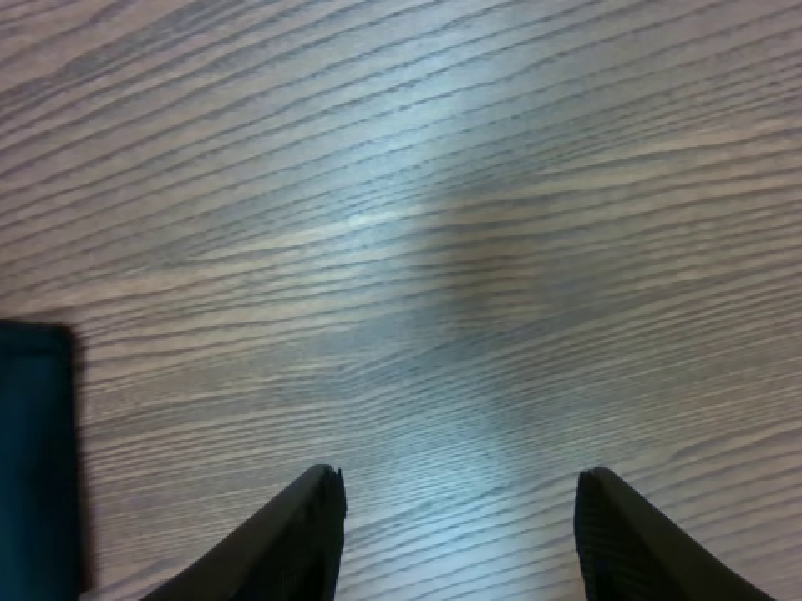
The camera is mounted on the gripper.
(1) How far ahead of the fingertips is the black fabric at pixel (4,515), measured along the gripper's pointing direction?
Solution: To be level with the black fabric at pixel (4,515), the gripper must still advance 13.6 cm.
(2) Could you work out how far sideways the hand needs to shift to line up with the black fabric at pixel (4,515)?
Solution: Lining my fingers up with the black fabric at pixel (4,515) takes a sideways move of 24.0 cm to the left.
